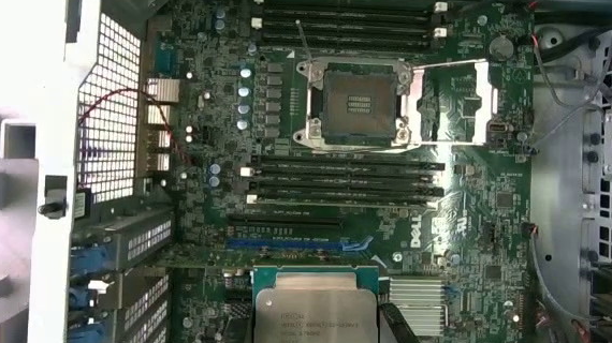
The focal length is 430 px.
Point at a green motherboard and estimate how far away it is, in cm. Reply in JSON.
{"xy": [351, 128], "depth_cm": 34.0}
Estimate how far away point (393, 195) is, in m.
0.337
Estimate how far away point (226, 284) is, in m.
0.336
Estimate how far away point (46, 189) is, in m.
0.190
